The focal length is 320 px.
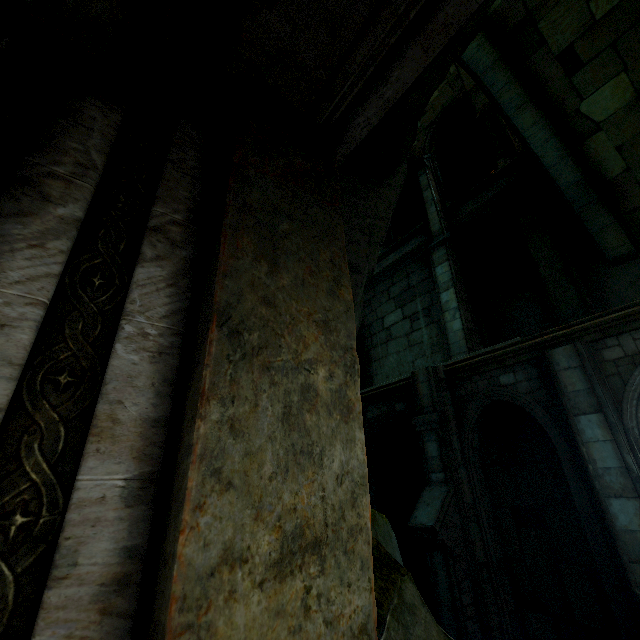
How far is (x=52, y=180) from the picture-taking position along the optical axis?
1.08 meters

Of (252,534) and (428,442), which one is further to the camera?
(428,442)

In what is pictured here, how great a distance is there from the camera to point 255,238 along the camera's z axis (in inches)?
47.9

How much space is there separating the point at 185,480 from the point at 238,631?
0.35 meters

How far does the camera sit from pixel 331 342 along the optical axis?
48.8 inches

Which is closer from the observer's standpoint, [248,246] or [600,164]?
[248,246]

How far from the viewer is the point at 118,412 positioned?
940 mm

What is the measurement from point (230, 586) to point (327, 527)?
304 millimetres

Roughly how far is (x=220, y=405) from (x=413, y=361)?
12.0m

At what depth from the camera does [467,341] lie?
9.56 meters

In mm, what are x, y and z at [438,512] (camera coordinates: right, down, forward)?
(2330, 3786, 6293)

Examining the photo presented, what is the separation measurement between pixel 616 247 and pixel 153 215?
10745 mm

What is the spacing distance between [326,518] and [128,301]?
3.10ft

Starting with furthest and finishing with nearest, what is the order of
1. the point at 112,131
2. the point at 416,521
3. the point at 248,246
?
the point at 416,521
the point at 112,131
the point at 248,246

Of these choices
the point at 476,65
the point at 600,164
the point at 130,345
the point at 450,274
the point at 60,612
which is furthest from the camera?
the point at 450,274

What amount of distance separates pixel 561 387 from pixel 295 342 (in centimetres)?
663

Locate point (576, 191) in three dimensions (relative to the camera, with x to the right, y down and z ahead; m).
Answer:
(6.51, -3.26, 8.12)

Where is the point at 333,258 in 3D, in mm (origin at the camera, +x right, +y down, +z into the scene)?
(61, -279, 1451)

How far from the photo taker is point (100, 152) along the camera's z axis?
1.23 metres

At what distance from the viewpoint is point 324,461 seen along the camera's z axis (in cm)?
102

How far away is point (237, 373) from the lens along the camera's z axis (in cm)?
96

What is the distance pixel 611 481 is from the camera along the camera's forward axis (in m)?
5.04

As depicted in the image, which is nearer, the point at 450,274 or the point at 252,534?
the point at 252,534
